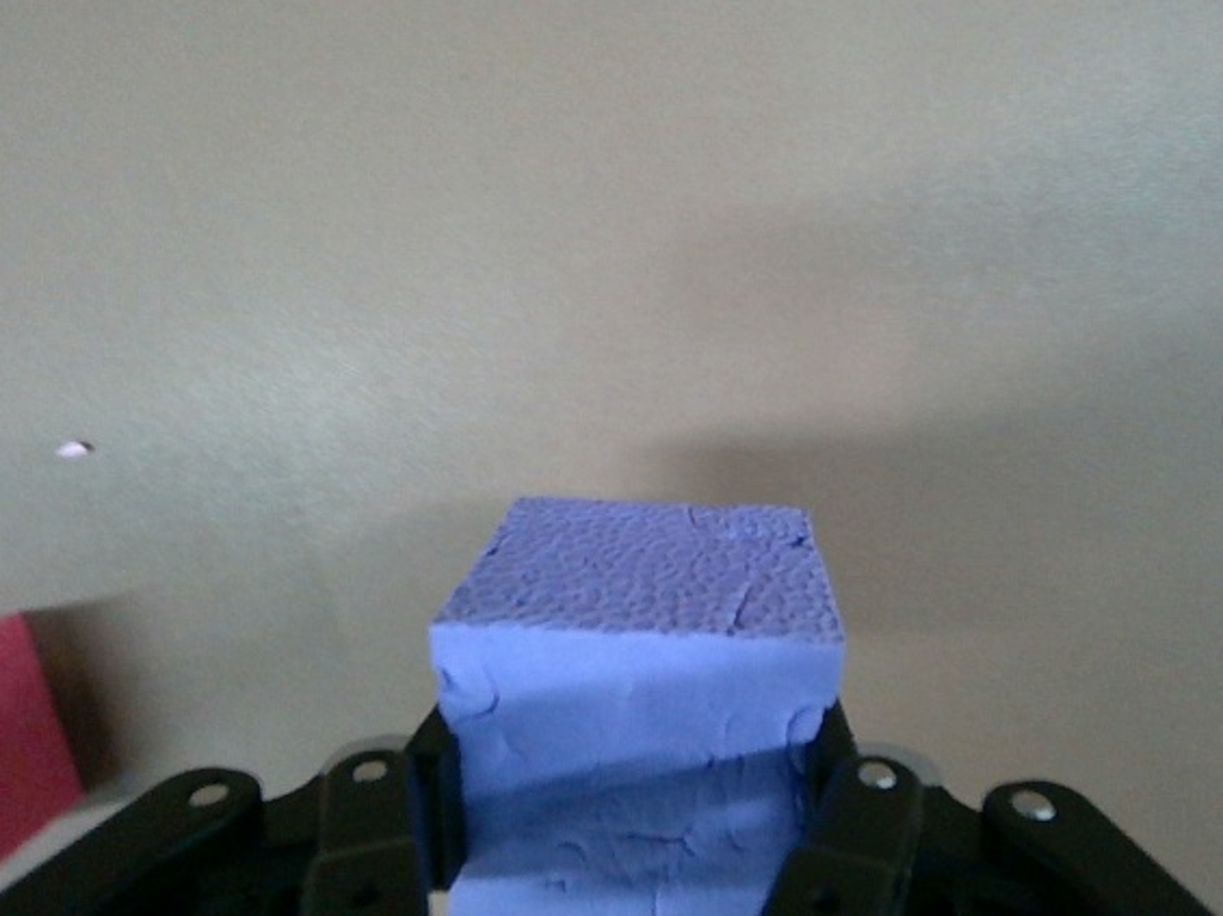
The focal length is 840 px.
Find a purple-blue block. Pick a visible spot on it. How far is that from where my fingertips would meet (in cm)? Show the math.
Where the fingertips would meet: at (646, 722), depth ≈ 16.4 cm
Purple-blue block: at (637, 657), depth ≈ 12.1 cm
Forward = object depth − fingertip depth = 12.1 − 16.4 = -4.3 cm
Right of the fingertips ≈ 0.1 cm
Down from the fingertips ≈ -2.6 cm
Straight-line distance = √(forward² + right² + down²) = √((-4.3)² + 0.1² + (-2.6)²) = 5.0 cm
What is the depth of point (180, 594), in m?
0.246
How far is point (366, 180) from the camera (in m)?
0.234
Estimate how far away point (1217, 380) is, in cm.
24.3
